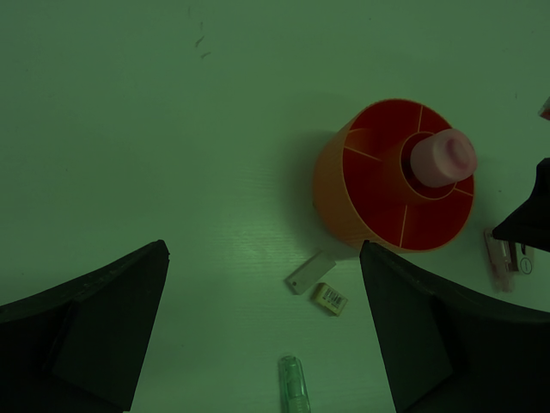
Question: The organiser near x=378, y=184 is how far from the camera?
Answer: 30.6cm.

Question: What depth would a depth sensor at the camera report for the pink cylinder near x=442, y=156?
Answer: 25.7cm.

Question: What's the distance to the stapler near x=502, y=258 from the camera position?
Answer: 42.5cm.

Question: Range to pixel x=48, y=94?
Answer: 32.5cm.

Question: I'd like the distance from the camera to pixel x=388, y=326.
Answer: 11.5cm.

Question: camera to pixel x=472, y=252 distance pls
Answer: 43.3cm.

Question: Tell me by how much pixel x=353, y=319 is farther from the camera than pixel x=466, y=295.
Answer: 28.6cm.

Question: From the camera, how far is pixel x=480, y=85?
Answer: 49.4cm.

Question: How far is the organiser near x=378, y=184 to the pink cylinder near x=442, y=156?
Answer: 6.3cm.

